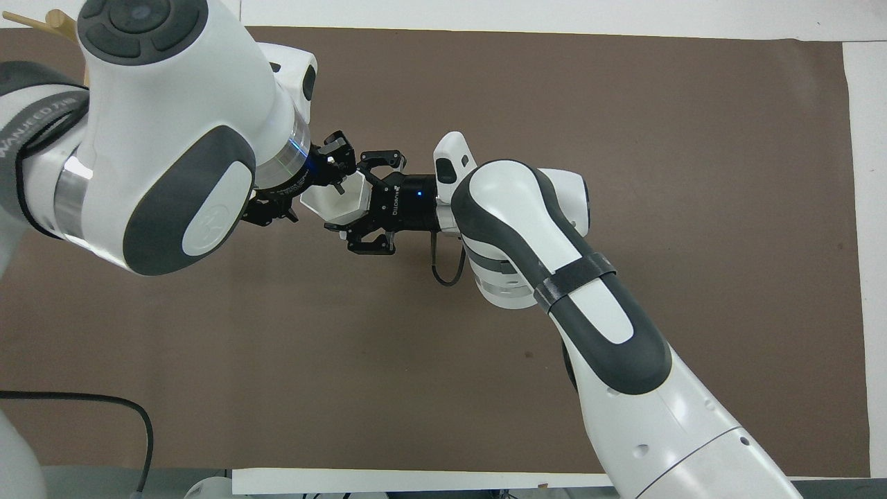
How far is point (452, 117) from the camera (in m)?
0.876
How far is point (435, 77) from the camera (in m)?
0.882
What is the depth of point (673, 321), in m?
0.842
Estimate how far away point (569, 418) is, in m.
0.826
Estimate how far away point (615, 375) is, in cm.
35.3
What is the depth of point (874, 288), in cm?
84.9
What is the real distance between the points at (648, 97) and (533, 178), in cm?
57.1
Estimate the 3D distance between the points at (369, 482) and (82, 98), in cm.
72.7
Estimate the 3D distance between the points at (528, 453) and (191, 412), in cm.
58.8
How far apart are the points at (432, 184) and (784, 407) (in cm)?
75.9
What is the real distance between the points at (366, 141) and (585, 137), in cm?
40.5
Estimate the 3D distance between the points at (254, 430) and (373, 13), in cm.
78.5
